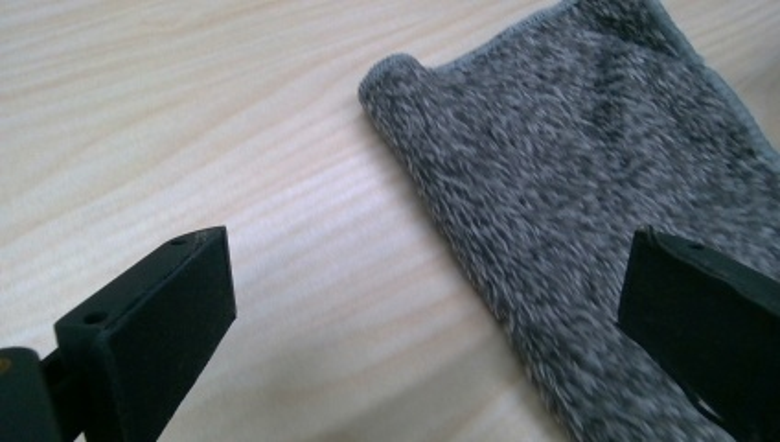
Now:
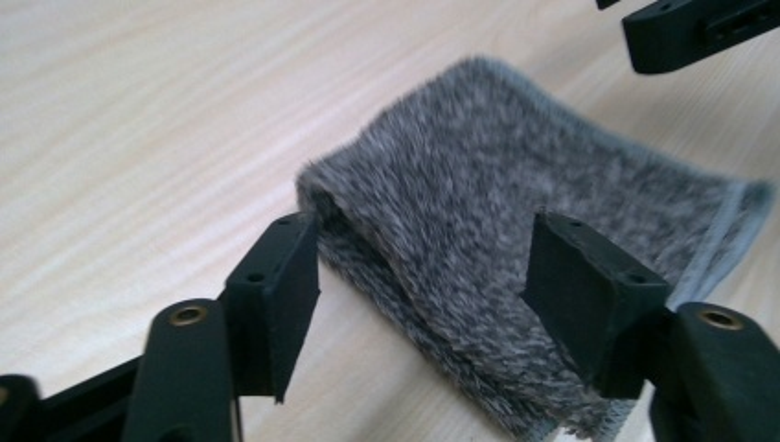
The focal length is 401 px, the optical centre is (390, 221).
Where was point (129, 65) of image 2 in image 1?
[308, 31]
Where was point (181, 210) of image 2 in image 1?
[364, 256]
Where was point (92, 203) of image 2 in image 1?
[256, 218]
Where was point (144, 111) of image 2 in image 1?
[323, 99]
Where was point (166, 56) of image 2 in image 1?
[352, 28]
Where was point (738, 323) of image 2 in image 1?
on the gripper
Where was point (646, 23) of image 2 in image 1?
moved
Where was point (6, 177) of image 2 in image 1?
[159, 157]
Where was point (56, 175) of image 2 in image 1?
[214, 167]
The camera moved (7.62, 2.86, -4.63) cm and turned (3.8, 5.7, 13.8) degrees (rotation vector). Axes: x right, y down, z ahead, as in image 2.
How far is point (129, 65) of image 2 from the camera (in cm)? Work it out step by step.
Same point in image 1: (308, 31)
Lens distortion: small
With the camera's turn undone = (308, 31) rotated by (-3.8, -5.7, -13.8) degrees = (228, 87)
Disparity in x = 228 − 129 = 99 px
Pixels from centre = 228 − 390 = -162 px
Depth = (focal length × move right − pixels from centre × move ahead) / disparity = (401 × 7.62 − (-162) × (-4.63)) / 99 = (3055.62 − 750.06) / 99 = 2305.56 / 99 = 23.3 cm
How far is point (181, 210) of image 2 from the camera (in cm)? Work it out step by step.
Same point in image 1: (364, 256)
Lens distortion: small
With the camera's turn undone = (364, 256) rotated by (-3.8, -5.7, -13.8) degrees = (336, 293)
Disparity in x = 336 − 181 = 155 px
Pixels from centre = 336 − 390 = -54 px
Depth = (focal length × move right − pixels from centre × move ahead) / disparity = (401 × 7.62 − (-54) × (-4.63)) / 155 = (3055.62 − 250.02) / 155 = 2805.6 / 155 = 18.1 cm
